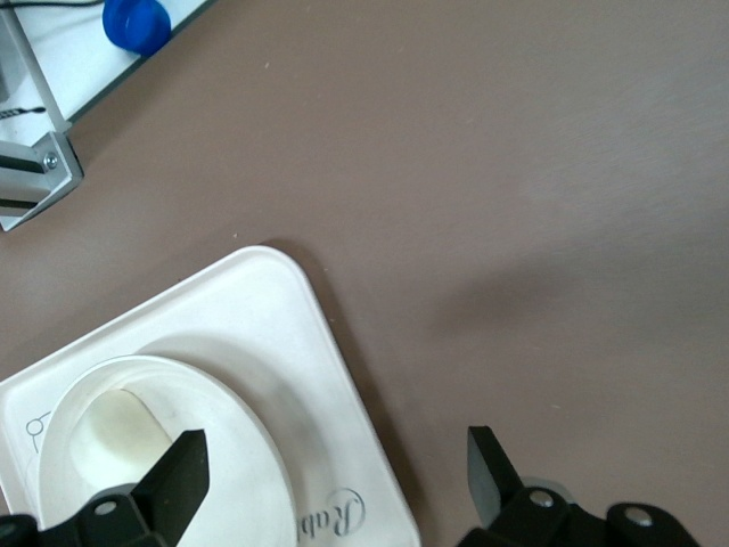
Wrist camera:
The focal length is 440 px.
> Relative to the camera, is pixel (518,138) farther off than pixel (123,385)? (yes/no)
no
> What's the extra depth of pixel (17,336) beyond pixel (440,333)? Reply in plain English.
It's 0.097 m deeper.
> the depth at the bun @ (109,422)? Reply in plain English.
Maybe 0.271 m.
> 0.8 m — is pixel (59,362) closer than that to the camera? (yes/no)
yes
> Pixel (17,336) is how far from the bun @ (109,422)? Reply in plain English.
Around 0.140 m, point to point.
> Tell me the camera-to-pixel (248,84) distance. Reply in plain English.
Roughly 0.271 m from the viewpoint.
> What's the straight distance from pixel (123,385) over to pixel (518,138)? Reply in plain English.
~0.295 m
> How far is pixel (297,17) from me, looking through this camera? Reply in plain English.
Depth: 0.259 m.
